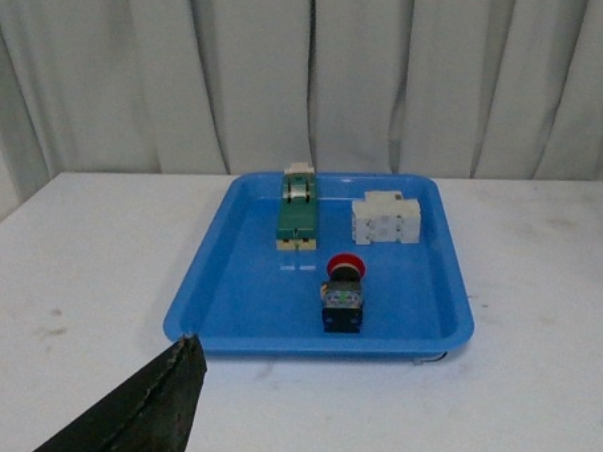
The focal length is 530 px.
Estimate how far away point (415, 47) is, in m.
0.658
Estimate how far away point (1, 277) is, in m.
0.557
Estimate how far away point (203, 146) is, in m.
0.729
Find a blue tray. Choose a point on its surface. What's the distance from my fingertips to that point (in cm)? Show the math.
Where the fingertips would meet: at (408, 342), depth ≈ 10.2 cm
Blue tray: at (245, 302), depth ≈ 52.3 cm
Ahead = object depth − fingertip depth = 52.3 − 10.2 = 42.1 cm
Right of the fingertips ≈ -12.4 cm
Down from the fingertips ≈ 4.9 cm
Straight-line distance = √(ahead² + right² + down²) = √(42.1² + (-12.4)² + 4.9²) = 44.2 cm
